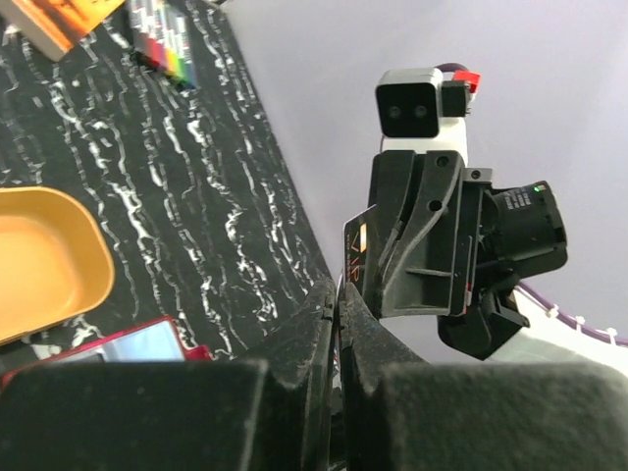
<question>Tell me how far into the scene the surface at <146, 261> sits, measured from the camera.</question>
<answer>Roughly 449 millimetres from the viewpoint.</answer>
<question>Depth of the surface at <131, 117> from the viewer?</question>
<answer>About 513 millimetres.</answer>
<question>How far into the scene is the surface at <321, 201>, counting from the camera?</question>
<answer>Roughly 829 millimetres.</answer>
